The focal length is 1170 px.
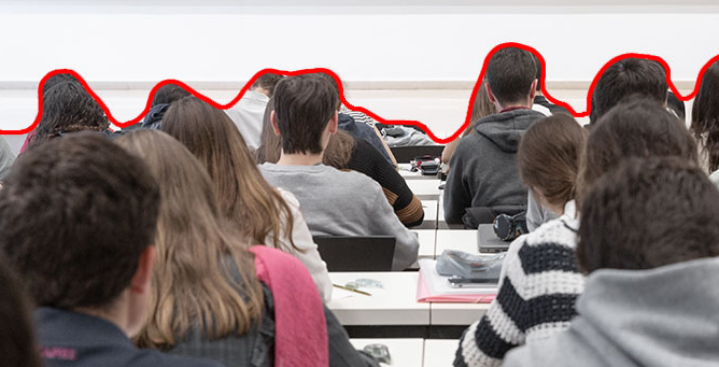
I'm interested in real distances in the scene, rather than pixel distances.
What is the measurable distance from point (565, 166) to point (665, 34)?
22.0 feet

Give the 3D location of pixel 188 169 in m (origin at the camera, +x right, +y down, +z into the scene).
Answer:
(-0.28, -0.02, 1.97)

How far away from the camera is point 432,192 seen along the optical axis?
14.8 ft

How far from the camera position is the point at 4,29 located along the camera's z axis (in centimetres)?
930

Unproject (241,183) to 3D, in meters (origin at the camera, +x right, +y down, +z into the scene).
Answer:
(-0.27, 0.00, 2.68)

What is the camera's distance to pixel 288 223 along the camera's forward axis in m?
2.68

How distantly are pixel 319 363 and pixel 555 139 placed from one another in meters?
0.81

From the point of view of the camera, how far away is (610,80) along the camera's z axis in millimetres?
3987

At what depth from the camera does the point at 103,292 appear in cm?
135

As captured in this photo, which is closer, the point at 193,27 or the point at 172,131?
the point at 172,131

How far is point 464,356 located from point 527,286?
0.82 feet

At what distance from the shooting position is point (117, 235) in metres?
1.35

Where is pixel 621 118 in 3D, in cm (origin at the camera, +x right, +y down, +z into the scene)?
(48, -12, 212)

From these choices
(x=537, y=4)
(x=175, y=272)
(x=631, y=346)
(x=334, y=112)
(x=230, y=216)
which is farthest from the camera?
(x=537, y=4)

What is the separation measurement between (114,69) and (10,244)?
8.15m

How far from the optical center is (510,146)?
3.90 meters

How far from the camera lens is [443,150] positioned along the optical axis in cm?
508

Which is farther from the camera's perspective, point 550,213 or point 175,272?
point 550,213

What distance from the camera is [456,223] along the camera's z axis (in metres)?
4.07

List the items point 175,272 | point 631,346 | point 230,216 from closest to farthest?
point 631,346 → point 175,272 → point 230,216

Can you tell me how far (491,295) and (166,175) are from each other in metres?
1.11

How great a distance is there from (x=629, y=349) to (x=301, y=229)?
5.75ft

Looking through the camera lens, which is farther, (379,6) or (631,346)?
(379,6)
